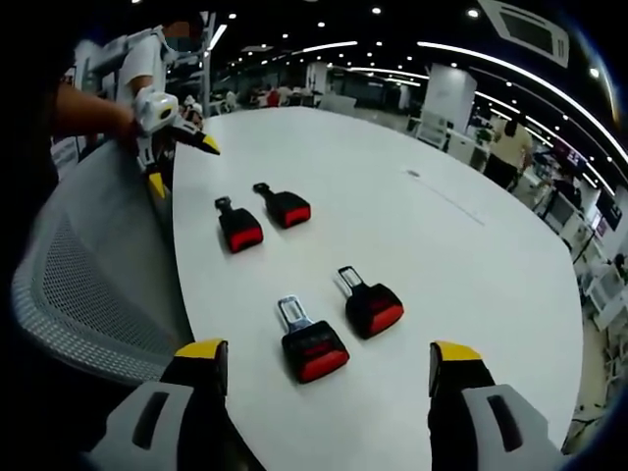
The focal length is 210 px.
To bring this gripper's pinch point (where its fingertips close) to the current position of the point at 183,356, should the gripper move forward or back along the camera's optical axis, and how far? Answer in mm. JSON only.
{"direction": "back", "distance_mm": 51}

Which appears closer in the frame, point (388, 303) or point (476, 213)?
point (388, 303)

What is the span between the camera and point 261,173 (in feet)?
1.511

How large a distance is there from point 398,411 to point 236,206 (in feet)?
1.263

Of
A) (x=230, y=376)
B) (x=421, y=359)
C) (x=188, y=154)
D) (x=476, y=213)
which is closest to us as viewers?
(x=230, y=376)

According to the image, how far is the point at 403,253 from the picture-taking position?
0.994ft

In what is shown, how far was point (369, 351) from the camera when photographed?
190 millimetres

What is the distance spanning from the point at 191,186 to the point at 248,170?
0.480 feet

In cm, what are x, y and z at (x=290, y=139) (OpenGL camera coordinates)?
(-10.8, 37.8, -69.7)

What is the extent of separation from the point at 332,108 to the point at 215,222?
1.644 metres

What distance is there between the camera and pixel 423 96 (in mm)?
3852

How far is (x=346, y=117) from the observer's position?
130.6 cm

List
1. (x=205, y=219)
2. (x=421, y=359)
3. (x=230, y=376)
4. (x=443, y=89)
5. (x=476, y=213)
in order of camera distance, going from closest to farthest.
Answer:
(x=230, y=376) → (x=421, y=359) → (x=205, y=219) → (x=476, y=213) → (x=443, y=89)

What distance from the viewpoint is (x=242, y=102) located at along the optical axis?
13.806 feet

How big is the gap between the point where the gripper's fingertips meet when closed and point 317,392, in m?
0.082

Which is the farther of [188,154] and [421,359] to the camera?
[188,154]

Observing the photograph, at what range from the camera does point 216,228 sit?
11.98 inches

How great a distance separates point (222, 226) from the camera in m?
0.272

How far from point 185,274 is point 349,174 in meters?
0.423

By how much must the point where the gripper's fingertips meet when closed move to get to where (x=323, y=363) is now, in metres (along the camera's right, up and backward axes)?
(-0.001, -0.043, -0.033)

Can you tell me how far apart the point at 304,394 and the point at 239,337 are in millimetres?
87

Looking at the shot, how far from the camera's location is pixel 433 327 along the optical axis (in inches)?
8.35

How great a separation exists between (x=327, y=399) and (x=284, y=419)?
1.74 inches

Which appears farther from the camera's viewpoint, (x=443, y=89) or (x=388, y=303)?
(x=443, y=89)

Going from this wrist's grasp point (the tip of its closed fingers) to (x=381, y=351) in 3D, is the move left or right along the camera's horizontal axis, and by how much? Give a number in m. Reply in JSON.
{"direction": "right", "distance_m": 0.060}

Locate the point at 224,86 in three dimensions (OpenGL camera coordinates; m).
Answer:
(-2.461, 3.994, -3.805)

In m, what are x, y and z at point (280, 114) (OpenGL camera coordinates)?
(-0.272, 0.871, -1.206)
